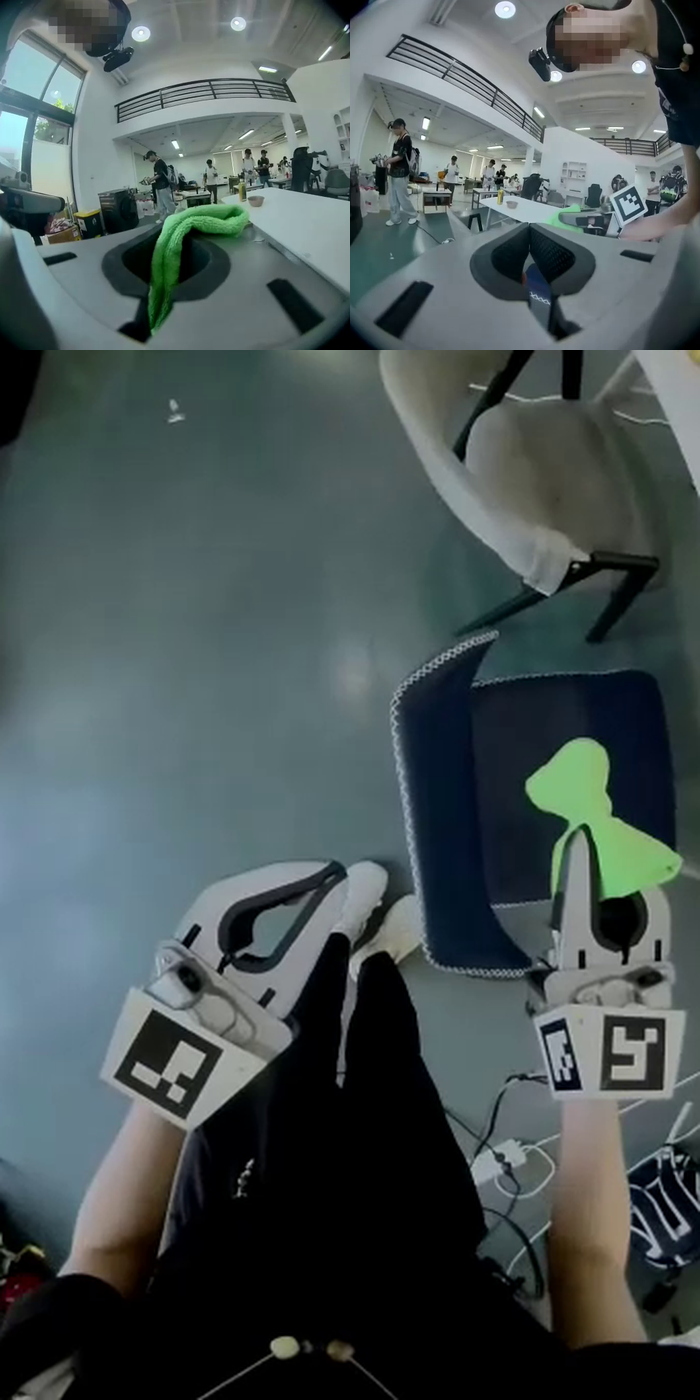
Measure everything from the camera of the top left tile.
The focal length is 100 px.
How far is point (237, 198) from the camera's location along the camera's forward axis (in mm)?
776

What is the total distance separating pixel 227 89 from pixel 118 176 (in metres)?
3.96

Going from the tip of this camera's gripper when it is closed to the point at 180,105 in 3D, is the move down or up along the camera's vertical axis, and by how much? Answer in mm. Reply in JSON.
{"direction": "up", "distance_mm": 1738}

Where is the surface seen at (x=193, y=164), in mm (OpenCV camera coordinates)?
(1127, -656, 6351)

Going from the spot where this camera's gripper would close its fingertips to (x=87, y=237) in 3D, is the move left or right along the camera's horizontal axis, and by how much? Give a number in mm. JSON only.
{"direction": "left", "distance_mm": 1515}

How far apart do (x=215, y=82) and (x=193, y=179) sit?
512.0 centimetres

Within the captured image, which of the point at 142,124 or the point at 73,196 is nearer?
the point at 73,196

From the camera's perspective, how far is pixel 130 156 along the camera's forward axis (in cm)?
348.2

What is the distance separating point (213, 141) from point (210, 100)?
2.78 m

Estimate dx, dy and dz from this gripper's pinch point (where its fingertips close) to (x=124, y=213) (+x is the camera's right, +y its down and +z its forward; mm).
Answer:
(-940, 694, 1674)

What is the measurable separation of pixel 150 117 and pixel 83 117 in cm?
159.4

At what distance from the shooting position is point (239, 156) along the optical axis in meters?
5.79

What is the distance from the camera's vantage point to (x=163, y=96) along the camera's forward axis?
246.2cm

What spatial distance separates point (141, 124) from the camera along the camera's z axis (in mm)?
2425

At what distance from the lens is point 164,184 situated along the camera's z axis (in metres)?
2.00

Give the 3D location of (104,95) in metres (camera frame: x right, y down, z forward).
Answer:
(-2.014, -2.315, 2.139)

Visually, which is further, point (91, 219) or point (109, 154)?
point (109, 154)

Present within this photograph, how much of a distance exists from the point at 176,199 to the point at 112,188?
9.336 ft

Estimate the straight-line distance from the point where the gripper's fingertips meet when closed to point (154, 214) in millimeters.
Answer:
2802

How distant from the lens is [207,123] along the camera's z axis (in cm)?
296.1

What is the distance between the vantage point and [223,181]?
6.12 m

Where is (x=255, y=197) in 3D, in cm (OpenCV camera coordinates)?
(52.4, 14.8, 57.1)

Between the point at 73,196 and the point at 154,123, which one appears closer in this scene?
the point at 73,196

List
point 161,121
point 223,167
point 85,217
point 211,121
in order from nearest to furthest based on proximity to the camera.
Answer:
1. point 85,217
2. point 161,121
3. point 211,121
4. point 223,167

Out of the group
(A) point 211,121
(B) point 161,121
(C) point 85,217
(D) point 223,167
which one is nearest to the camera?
(C) point 85,217

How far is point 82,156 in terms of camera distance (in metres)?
1.64

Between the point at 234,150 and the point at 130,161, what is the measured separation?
5.87 meters
